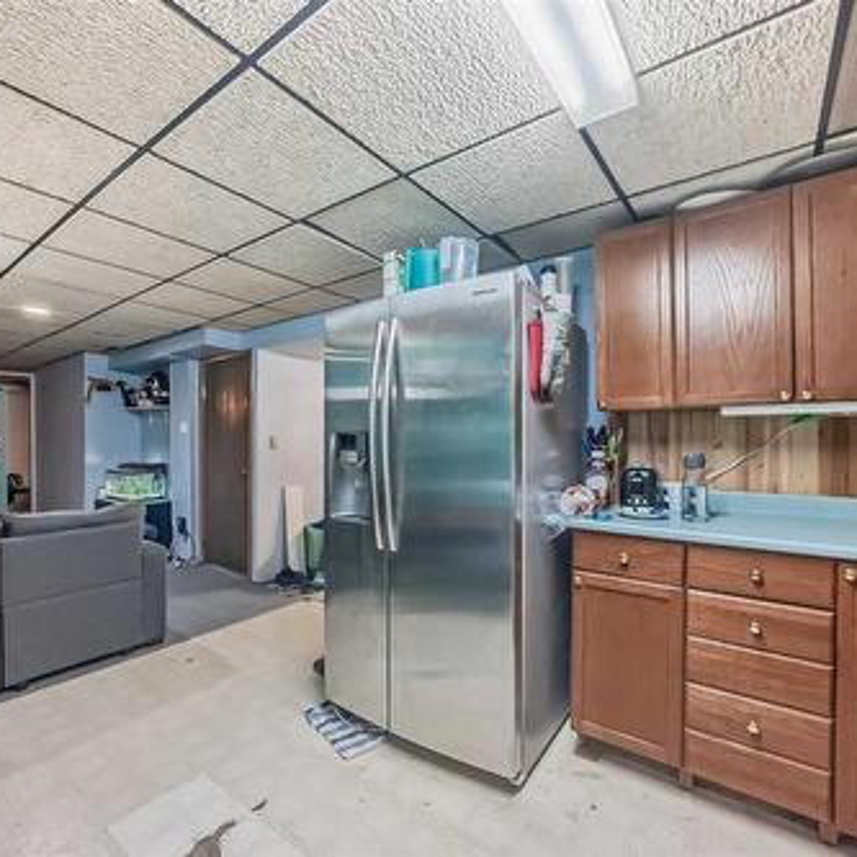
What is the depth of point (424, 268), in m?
2.055
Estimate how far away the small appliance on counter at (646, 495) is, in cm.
213.7
